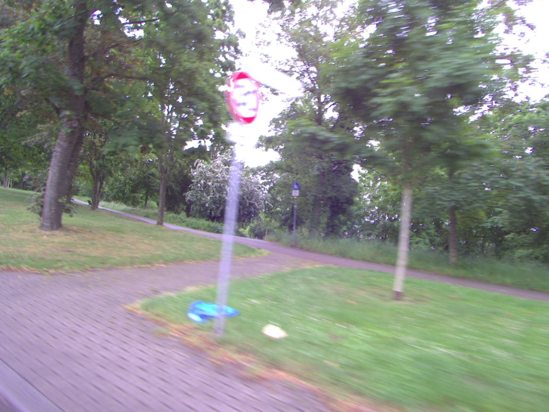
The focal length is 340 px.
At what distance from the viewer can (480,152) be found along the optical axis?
262 inches

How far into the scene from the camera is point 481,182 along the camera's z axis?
1120 centimetres

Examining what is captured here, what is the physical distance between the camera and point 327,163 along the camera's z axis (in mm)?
16310

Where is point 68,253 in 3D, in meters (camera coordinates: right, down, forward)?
(-4.52, 1.00, 7.62)

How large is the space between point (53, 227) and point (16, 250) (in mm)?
2303

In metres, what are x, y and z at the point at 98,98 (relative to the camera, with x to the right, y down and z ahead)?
(-4.72, -2.78, 9.43)

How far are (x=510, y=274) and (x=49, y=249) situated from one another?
14.3 m

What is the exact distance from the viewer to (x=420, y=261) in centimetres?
1403

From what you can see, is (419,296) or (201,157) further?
(201,157)

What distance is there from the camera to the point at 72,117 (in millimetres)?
8207

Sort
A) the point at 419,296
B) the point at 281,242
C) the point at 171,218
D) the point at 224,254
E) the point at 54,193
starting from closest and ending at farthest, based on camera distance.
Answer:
the point at 419,296
the point at 54,193
the point at 224,254
the point at 281,242
the point at 171,218

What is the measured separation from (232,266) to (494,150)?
6.73m

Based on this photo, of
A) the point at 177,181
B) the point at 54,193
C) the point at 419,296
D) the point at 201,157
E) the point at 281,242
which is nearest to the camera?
the point at 419,296

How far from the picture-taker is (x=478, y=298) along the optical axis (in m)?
7.51

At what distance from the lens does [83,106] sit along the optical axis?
8.98m

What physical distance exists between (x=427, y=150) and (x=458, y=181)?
27.6 ft

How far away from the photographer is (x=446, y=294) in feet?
25.4

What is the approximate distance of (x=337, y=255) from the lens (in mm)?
15792

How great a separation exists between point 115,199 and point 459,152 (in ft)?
193

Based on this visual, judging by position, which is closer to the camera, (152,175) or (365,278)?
(365,278)

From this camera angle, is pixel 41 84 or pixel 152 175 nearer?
pixel 41 84

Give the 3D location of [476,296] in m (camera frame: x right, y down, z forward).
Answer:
(4.89, 2.10, 7.95)

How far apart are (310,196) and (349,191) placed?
212cm
